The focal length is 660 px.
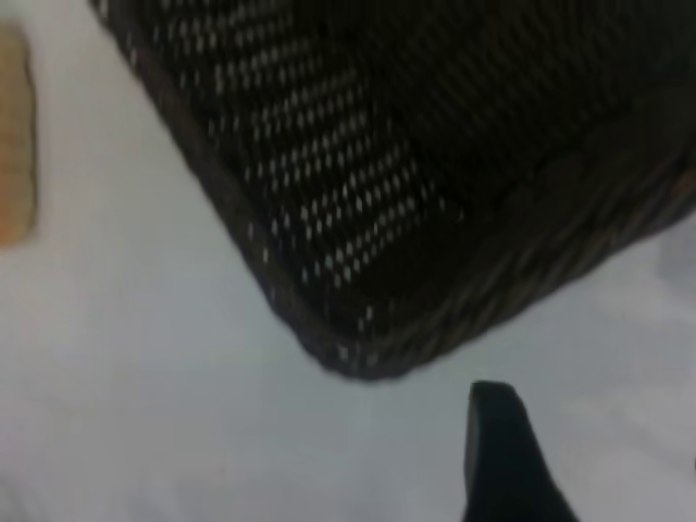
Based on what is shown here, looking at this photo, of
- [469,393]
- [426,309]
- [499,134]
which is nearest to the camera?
[426,309]

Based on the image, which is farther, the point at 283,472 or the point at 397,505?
the point at 283,472

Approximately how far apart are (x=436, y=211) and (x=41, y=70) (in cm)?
30.6

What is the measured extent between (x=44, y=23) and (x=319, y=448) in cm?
32.3

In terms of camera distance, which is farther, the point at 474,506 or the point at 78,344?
the point at 78,344

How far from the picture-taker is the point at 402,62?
0.952 ft

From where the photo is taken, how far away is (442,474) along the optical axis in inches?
12.82

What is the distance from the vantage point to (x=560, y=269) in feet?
0.568

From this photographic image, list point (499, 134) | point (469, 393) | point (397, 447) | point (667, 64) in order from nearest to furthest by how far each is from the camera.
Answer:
point (667, 64) < point (499, 134) < point (469, 393) < point (397, 447)

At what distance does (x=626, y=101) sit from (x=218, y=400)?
0.282 meters

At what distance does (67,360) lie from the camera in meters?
0.489

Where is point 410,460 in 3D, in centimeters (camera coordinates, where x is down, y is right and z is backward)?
(9.8, 3.4, -33.5)

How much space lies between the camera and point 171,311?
417mm

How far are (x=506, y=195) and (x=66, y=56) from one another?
30.7cm

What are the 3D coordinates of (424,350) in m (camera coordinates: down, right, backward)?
(0.025, 0.025, -0.200)

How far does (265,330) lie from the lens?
1.230 feet

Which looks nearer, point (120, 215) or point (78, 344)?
point (120, 215)

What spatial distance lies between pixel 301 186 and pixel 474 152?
0.078 metres

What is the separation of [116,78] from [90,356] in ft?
0.638

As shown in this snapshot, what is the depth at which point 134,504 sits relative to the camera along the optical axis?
47.5 cm

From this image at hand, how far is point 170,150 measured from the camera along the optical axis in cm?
39.2

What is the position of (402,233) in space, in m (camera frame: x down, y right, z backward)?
(-0.014, 0.025, -0.270)

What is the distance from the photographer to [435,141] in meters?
0.289
